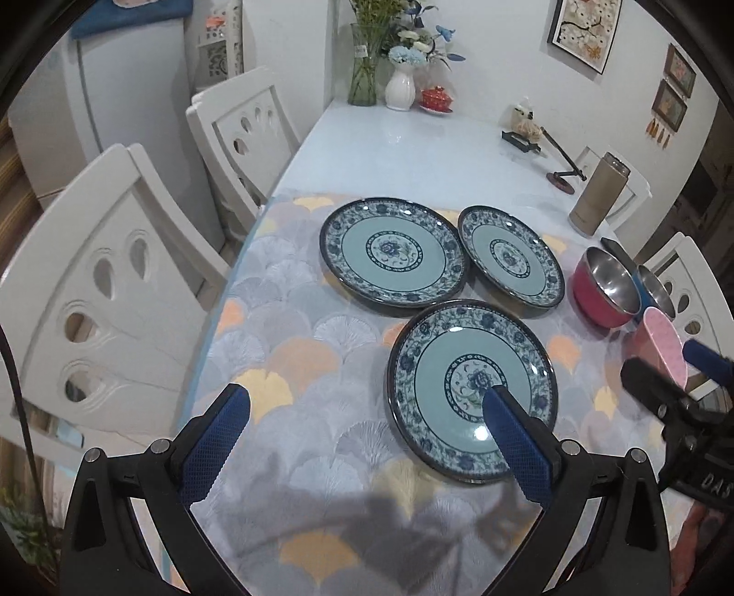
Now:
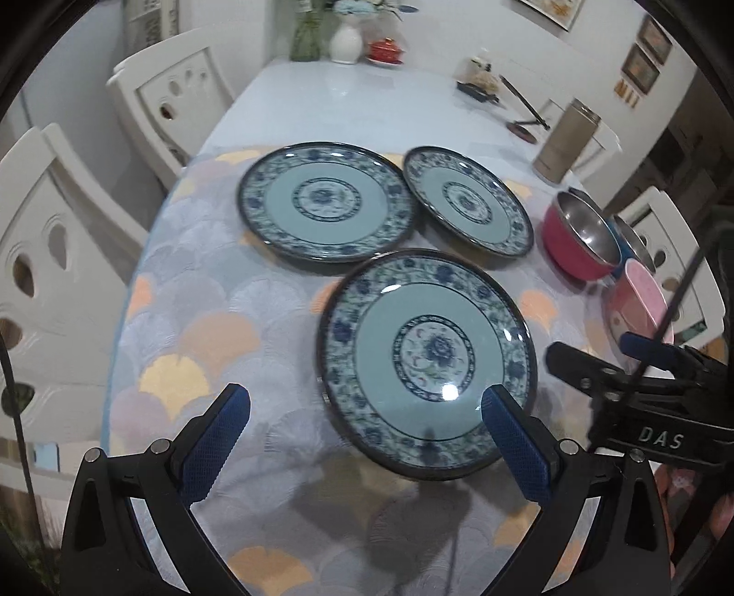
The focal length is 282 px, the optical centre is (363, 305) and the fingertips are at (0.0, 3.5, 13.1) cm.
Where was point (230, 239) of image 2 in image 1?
[314, 278]
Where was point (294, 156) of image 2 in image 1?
[365, 209]
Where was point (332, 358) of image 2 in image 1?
[398, 382]
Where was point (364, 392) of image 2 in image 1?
[421, 410]
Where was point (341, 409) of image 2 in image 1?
[404, 422]
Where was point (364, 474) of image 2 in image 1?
[415, 474]
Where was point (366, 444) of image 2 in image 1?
[420, 450]
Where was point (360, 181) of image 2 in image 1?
[421, 236]
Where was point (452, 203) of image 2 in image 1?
[496, 259]
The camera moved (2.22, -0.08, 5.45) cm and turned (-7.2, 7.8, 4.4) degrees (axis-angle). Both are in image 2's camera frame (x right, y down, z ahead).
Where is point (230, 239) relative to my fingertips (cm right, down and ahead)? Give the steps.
In image 1: (314, 278)
Lens distortion: too large to triangulate
Depth by eye ~ 22.4 cm
Right of the camera ~ -11.7 cm
Down from the camera ~ -5.8 cm
Offset = (right, down, depth) - fingertips = (-11.7, -5.8, 22.4) - (0.0, 3.5, 13.1) = (-11.7, -9.3, 9.3) cm
Between the fingers? no
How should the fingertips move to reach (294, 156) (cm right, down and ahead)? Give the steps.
In image 1: (365, 209)
Lens distortion: too large to triangulate
Depth by eye ~ 27.6 cm
Right of the camera ~ -7.8 cm
Down from the camera ~ -16.7 cm
Offset = (right, down, depth) - fingertips = (-7.8, -16.7, 27.6) - (0.0, 3.5, 13.1) = (-7.8, -20.2, 14.5) cm
Between the fingers? no
